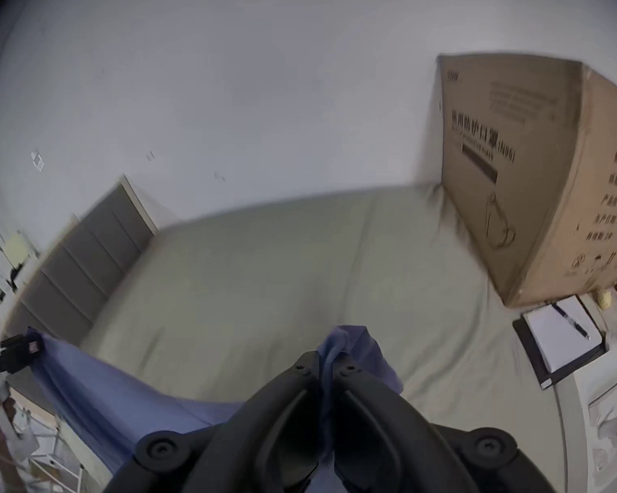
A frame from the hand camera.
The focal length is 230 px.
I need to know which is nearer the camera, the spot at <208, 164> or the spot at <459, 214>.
the spot at <459, 214>
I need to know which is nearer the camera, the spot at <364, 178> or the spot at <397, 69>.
the spot at <397, 69>
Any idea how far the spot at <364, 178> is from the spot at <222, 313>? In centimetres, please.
around 71.1 cm
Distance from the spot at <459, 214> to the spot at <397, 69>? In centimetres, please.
around 53.7 cm
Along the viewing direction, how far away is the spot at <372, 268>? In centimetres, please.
around 56.5 cm
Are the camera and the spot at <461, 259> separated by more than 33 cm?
yep
